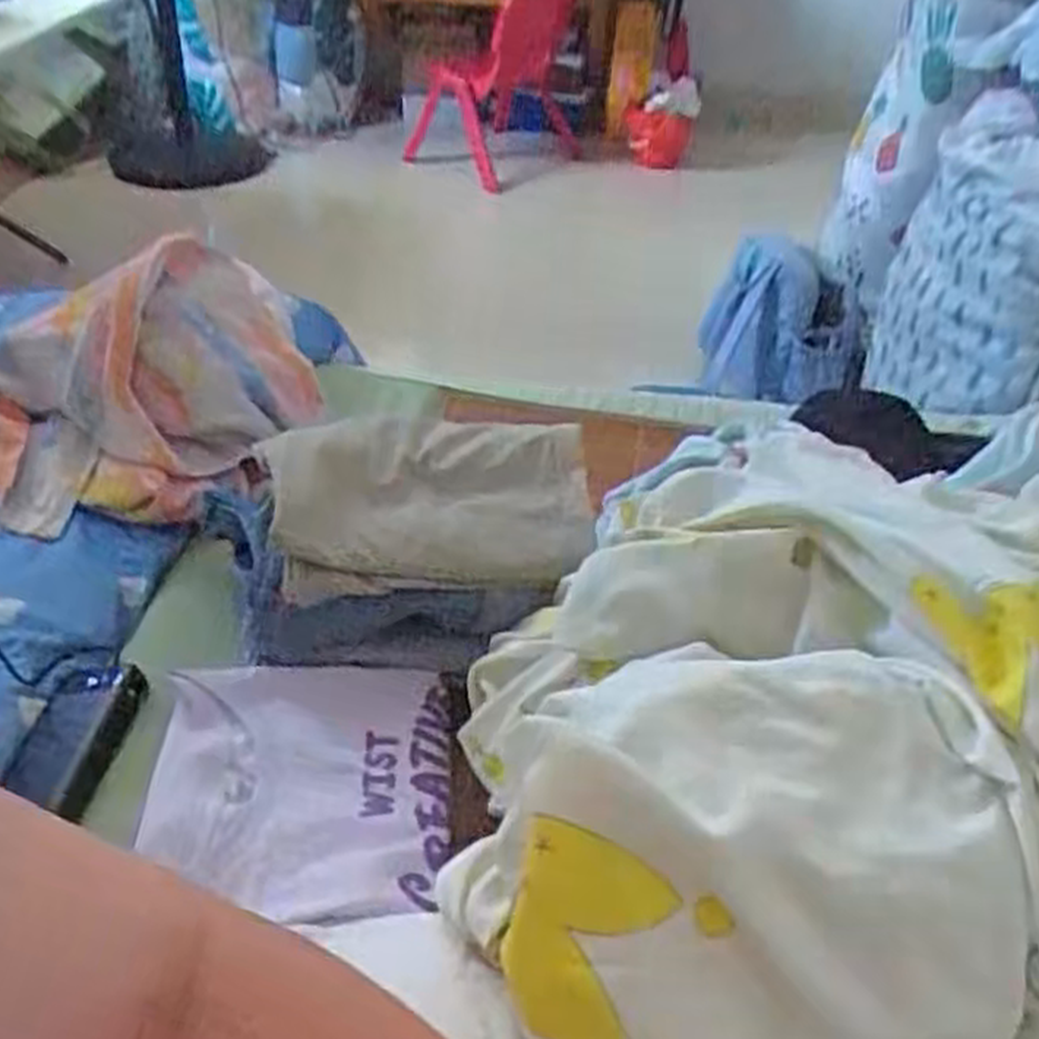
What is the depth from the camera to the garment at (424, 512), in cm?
83.3
